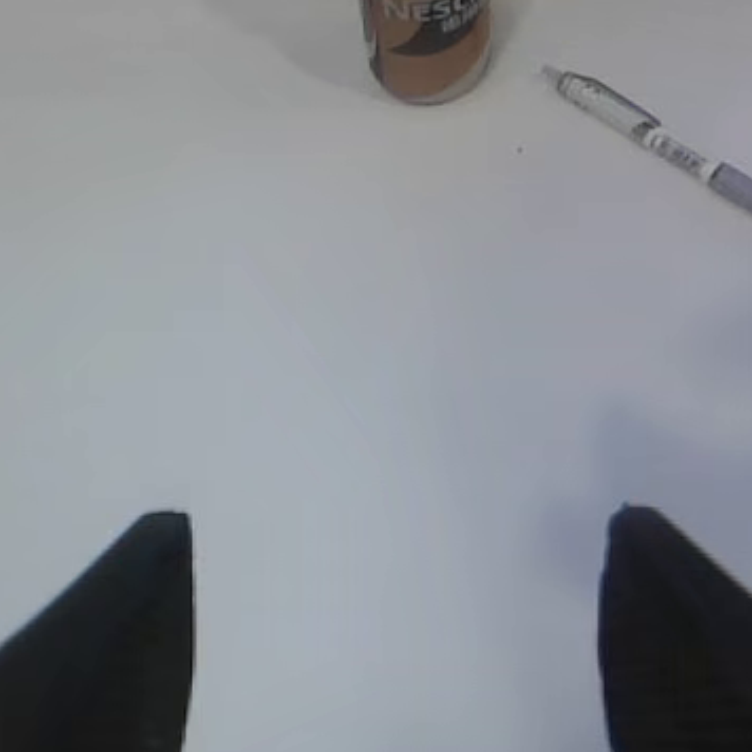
- fingers to the pen located at column 603, row 102 forward along the gripper's pointing direction: 37 centimetres
- lateral gap from the gripper to the pen located at column 603, row 102: right: 10 centimetres
